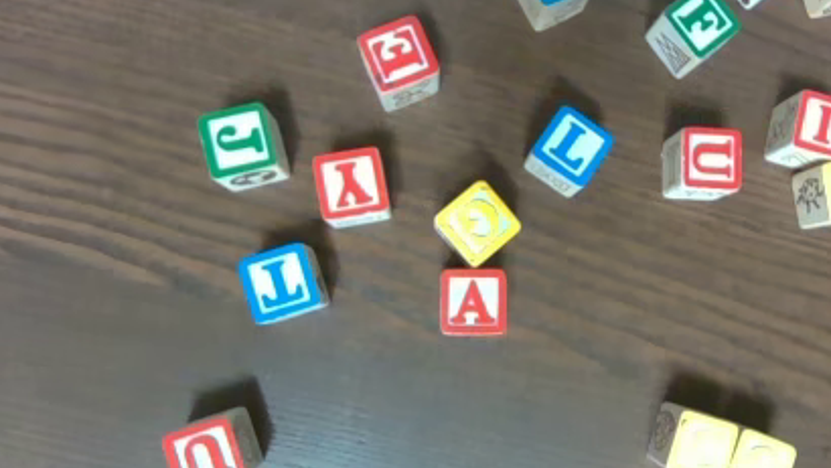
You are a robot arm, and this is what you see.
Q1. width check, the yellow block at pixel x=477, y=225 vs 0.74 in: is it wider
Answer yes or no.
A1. Yes.

